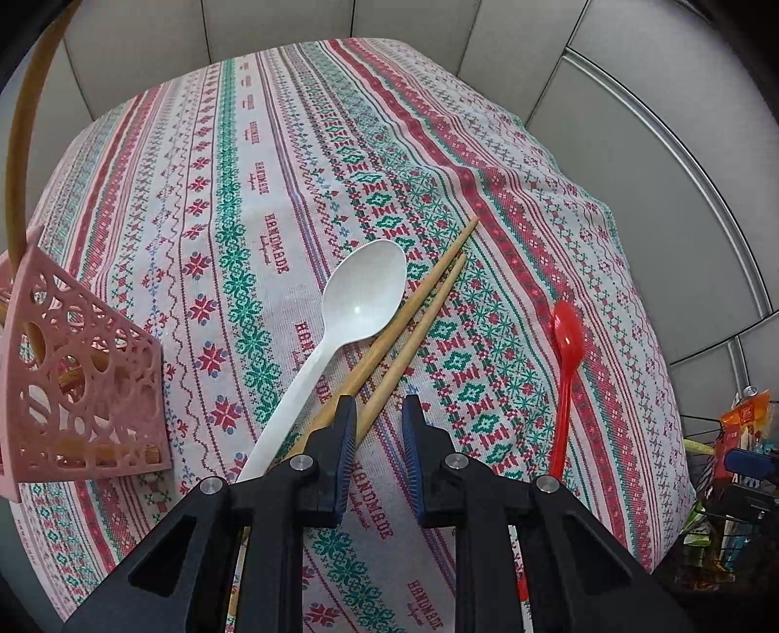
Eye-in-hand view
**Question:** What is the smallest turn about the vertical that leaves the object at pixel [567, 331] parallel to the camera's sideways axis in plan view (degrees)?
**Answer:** 81

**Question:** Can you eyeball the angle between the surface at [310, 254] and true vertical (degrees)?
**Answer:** 90

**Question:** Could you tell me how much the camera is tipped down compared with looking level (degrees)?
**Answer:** 67

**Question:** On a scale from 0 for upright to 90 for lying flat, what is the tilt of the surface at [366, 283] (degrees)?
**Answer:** 76

